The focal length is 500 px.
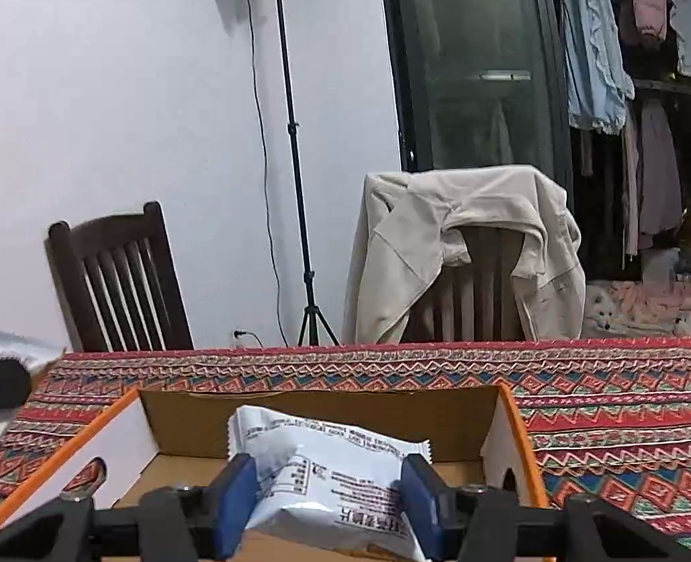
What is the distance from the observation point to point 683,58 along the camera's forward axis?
7.145ft

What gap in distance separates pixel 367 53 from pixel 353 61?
0.068m

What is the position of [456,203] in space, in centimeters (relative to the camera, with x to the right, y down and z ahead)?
(25.9, -18.5, 114.8)

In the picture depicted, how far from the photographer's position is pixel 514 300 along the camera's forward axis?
1.164 meters

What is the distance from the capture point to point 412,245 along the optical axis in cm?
117.0

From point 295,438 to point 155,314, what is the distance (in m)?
1.120

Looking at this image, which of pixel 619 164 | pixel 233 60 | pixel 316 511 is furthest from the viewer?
pixel 619 164

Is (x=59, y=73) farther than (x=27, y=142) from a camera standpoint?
Yes

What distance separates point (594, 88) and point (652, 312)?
1.514 meters

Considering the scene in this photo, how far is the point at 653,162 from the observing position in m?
2.747

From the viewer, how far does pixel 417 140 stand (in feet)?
6.341

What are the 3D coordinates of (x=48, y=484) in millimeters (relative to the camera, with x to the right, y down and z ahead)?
(-213, 139, 289)

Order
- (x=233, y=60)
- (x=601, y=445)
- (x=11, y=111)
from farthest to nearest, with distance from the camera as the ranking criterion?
(x=233, y=60), (x=11, y=111), (x=601, y=445)

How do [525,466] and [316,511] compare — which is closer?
[316,511]

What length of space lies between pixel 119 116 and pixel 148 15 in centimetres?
37.2

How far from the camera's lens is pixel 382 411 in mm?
390

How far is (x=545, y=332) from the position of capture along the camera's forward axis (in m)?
1.141

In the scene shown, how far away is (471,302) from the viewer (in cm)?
120.4

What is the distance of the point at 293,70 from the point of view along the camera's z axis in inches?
69.79

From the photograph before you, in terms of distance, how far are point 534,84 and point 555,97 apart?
0.115 m

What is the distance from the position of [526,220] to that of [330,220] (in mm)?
932

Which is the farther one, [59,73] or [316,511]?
[59,73]

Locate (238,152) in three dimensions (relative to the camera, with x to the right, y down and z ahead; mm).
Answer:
(-372, -462, 1707)
